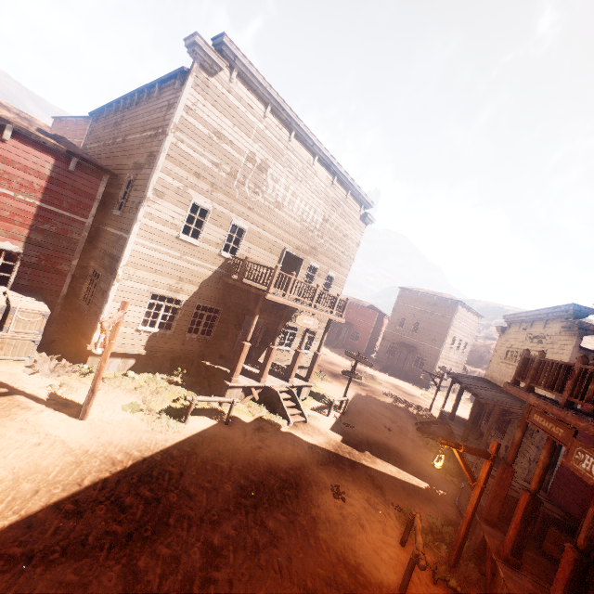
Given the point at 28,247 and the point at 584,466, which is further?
the point at 28,247

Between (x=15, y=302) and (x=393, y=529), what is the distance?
13.3 metres

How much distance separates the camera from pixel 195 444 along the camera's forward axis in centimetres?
873

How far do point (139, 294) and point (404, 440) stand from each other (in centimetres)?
1442

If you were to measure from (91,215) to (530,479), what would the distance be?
2060 cm

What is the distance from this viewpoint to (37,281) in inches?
436

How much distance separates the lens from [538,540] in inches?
331

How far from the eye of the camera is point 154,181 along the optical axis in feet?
33.9

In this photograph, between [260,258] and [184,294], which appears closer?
[184,294]

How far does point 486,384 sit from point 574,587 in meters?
14.5

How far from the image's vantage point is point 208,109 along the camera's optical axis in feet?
36.2

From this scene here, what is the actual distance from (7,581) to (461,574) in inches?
364

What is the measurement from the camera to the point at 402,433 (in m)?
16.4

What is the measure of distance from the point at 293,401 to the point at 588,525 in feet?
33.2

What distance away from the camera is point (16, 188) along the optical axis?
1002 centimetres

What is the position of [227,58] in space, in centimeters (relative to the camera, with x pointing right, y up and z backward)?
(-255, 878, -1095)

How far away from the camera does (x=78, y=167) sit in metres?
11.0

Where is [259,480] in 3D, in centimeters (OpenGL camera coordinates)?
(-104, -505, -819)

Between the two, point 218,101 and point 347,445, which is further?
point 347,445

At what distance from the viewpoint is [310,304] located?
44.8 ft

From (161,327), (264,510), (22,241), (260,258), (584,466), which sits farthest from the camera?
(161,327)

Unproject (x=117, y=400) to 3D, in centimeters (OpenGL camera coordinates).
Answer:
(-572, -330, -946)

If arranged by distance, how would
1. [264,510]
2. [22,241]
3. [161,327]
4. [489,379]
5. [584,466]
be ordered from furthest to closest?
1. [489,379]
2. [161,327]
3. [22,241]
4. [264,510]
5. [584,466]
